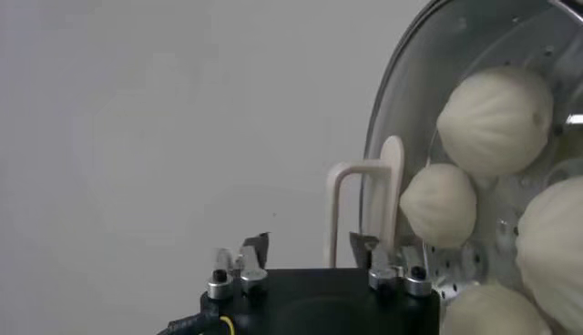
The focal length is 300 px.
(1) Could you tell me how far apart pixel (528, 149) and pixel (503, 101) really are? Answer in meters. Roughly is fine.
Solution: About 0.03 m.
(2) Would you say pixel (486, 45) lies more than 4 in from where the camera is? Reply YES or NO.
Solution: YES
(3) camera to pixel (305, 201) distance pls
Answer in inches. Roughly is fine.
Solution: 20 in or so.
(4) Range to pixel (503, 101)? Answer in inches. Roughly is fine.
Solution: That's 7 in.
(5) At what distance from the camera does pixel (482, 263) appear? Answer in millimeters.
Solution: The depth is 244 mm.
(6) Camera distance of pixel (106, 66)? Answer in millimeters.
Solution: Maybe 474 mm.
